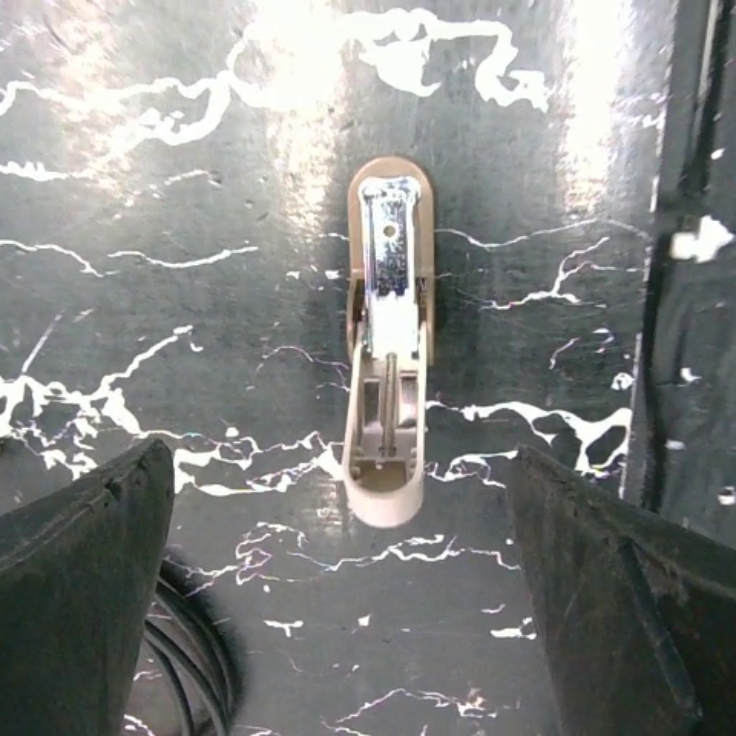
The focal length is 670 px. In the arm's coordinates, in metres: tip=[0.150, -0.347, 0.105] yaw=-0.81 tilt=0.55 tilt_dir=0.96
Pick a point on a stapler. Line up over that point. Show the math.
Stapler: at (390, 192)
Where the gripper would land: (363, 367)
Error right in the image ≈ 0.006 m
Error up in the image ≈ 0.051 m
Image right, in the arm's axes = (cos(yaw), sin(yaw)) = (cos(-0.81), sin(-0.81)) = (0.689, -0.724)
Image up, in the arm's axes = (-sin(yaw), cos(yaw)) = (0.724, 0.689)
Move = error right × image right + error up × image up = 0.006 × (0.689, -0.724) + 0.051 × (0.724, 0.689) = (0.041, 0.031) m
Goal = tip + move = (0.150, -0.347) + (0.041, 0.031) = (0.191, -0.316) m
Length of the move = √(0.041² + 0.031²) = 0.051 m
Already lined up (within 0.02 m)? 0.051 ≥ 0.02, so no
